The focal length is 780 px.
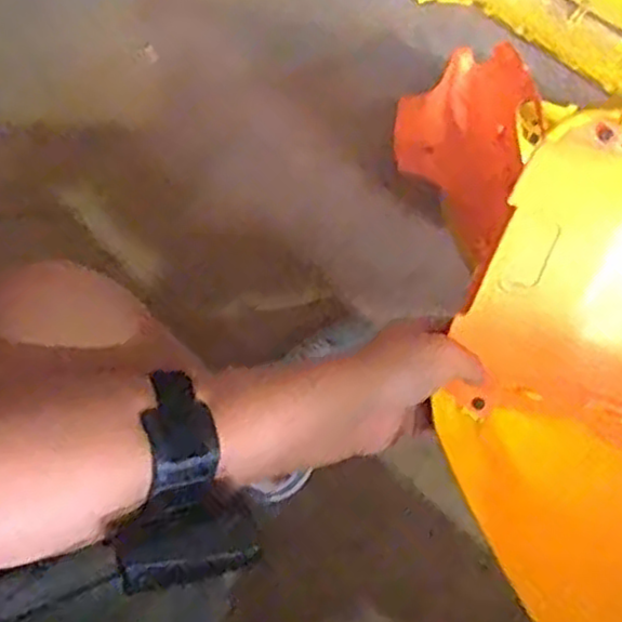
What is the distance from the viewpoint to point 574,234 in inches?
22.30

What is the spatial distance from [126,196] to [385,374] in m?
0.798

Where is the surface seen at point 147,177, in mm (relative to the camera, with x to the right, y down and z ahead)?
(-244, -201, 1184)

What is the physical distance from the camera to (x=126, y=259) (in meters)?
1.126

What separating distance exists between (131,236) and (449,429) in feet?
2.487

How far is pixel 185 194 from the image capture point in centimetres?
117.1

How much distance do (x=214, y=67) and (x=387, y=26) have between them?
10.85 inches

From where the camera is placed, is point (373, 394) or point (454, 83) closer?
point (373, 394)

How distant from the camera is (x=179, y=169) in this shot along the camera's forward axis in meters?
1.184

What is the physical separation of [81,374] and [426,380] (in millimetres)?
205

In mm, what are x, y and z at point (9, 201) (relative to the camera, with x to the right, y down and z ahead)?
(-440, -161, 1167)

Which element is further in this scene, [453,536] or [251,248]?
[251,248]

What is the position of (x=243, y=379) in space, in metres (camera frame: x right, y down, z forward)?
(-0.038, 0.039, 0.455)

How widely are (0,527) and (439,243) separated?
72.9 cm

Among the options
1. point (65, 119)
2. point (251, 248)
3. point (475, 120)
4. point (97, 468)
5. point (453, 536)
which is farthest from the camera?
point (65, 119)

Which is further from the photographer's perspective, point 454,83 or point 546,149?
point 454,83

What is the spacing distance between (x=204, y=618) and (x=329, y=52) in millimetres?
908

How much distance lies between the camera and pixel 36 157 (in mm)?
1202

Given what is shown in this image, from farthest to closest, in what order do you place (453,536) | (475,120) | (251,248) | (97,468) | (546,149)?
(251,248) > (475,120) > (453,536) > (546,149) > (97,468)

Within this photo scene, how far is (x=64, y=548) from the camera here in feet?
1.320

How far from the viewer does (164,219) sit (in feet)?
3.781

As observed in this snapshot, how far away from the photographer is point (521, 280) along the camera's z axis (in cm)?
55.9

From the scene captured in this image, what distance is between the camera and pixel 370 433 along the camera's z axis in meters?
0.471
